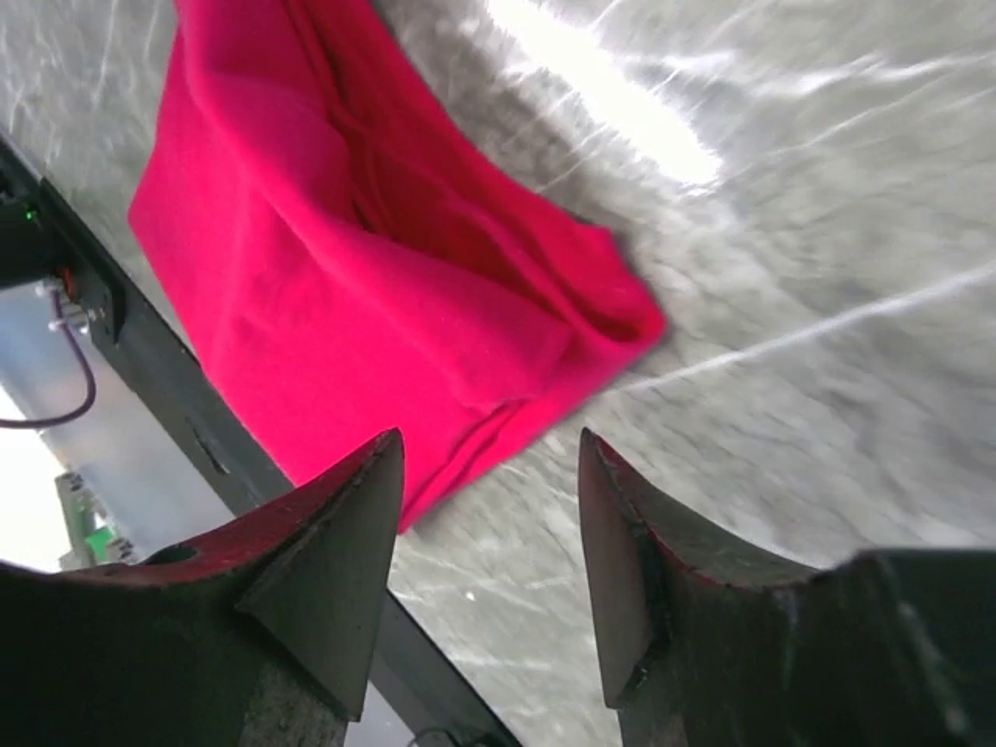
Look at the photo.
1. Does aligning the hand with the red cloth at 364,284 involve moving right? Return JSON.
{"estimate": false}
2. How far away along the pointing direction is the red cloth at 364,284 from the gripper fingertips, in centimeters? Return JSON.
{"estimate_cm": 4.7}
